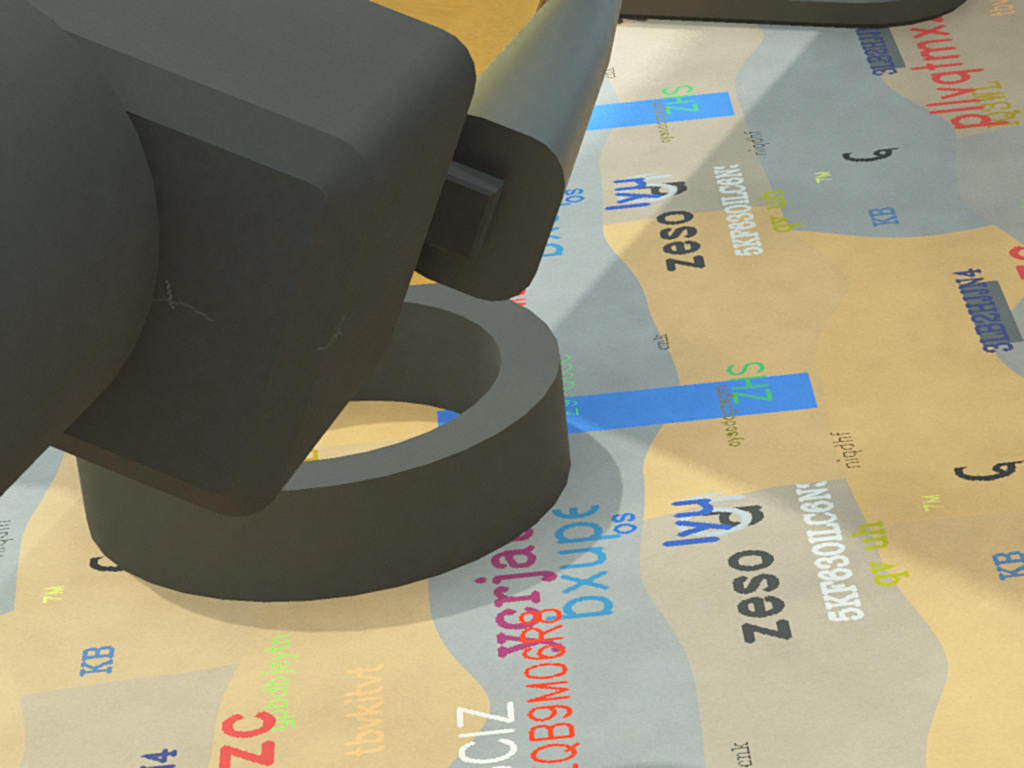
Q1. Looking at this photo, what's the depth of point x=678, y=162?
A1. 83.5 centimetres

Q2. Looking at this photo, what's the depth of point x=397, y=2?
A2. 51.5 centimetres

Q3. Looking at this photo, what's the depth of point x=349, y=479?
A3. 64.1 centimetres

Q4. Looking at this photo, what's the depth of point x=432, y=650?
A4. 62.7 centimetres

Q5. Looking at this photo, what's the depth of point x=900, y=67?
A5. 87.9 centimetres

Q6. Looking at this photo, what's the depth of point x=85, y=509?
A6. 68.4 centimetres

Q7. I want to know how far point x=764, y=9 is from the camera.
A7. 91.5 centimetres

